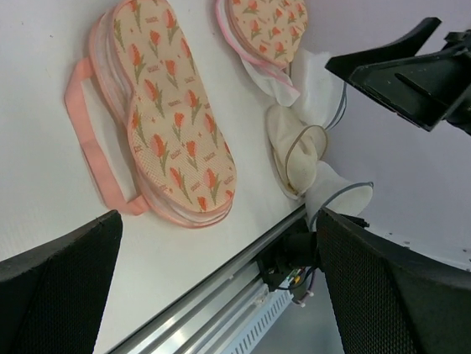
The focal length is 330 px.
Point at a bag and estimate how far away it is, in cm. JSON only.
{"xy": [141, 62], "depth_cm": 42.3}
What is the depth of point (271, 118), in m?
0.693
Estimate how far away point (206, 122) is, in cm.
49.2
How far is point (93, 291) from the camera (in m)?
0.116
